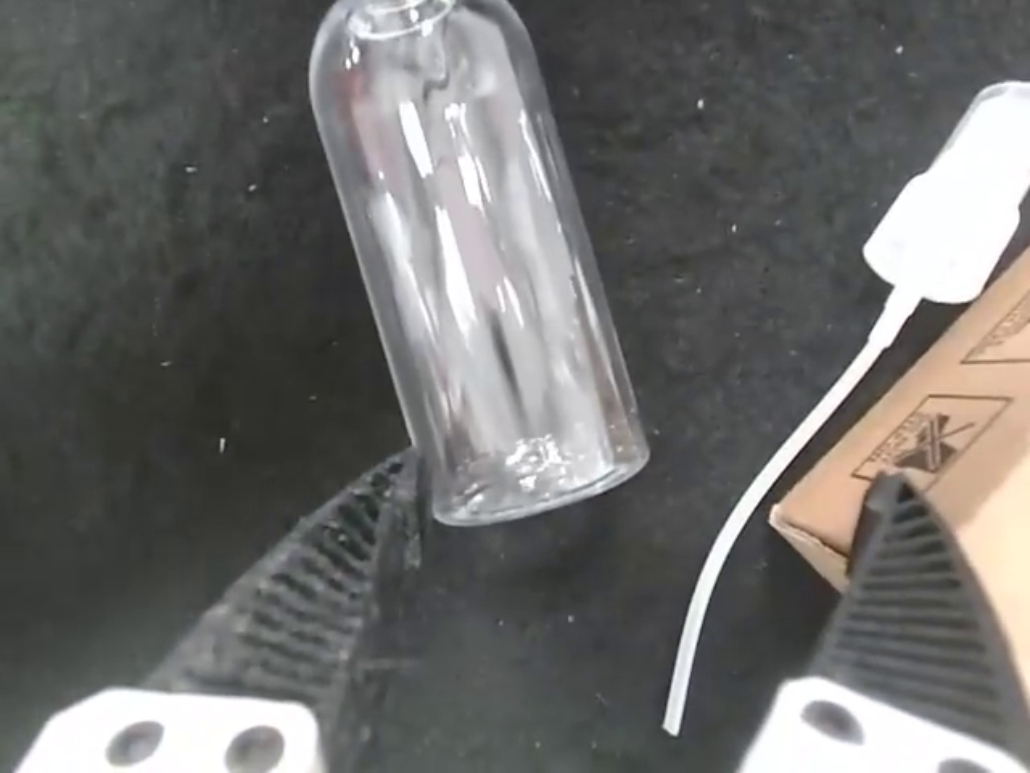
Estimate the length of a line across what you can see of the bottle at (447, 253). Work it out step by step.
Real size: about 4.7 cm
Edge pixels: (365, 278), (579, 215)
Size in the image = sqrt((579 - 365)^2 + (278 - 215)^2) = 223 px
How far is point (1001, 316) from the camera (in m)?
0.14
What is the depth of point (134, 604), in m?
0.15
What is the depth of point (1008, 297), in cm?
14.6
